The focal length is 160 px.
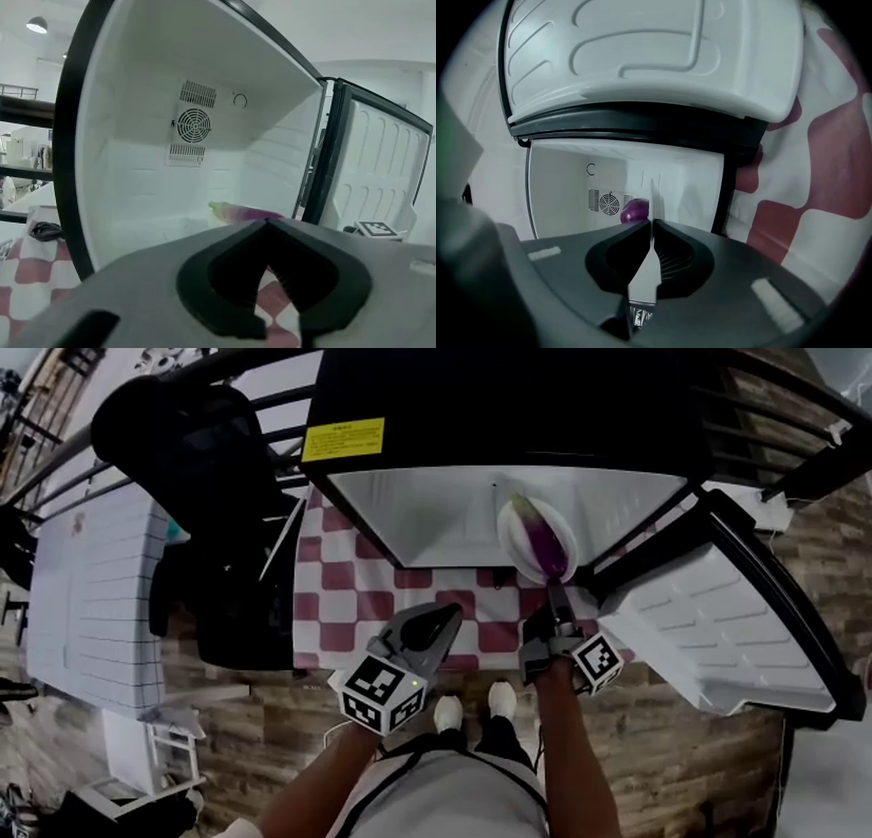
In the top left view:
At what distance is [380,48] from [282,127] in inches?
80.51

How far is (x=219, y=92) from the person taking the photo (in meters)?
0.373

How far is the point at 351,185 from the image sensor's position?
294mm

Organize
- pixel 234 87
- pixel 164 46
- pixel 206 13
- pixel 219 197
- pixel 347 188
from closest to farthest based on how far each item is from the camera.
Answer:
pixel 206 13, pixel 164 46, pixel 347 188, pixel 234 87, pixel 219 197

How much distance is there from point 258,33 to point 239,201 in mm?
468

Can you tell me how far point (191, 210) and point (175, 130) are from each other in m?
0.230

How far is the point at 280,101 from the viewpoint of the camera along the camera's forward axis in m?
0.366

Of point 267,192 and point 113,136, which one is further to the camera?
point 267,192

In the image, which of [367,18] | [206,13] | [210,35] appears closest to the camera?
[206,13]

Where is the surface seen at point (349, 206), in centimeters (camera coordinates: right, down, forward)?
(31.5, 9.4, 30.9)

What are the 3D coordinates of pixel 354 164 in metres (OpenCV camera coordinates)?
(0.307, -0.009, 0.280)

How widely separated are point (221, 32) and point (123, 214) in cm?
41.6

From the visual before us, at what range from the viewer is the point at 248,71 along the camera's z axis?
0.273 m

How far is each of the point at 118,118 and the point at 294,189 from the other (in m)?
0.416

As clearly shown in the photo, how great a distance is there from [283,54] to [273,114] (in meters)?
0.210

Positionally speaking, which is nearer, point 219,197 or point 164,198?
point 164,198

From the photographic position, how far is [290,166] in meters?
0.367

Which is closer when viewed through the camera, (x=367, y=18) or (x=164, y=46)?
(x=164, y=46)

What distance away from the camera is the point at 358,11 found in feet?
2.777

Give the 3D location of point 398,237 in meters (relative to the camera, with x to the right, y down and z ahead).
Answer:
(0.260, 0.117, 0.142)

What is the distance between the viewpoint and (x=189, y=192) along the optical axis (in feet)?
1.462

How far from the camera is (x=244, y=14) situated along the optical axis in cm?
13.5

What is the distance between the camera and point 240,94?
40.1cm
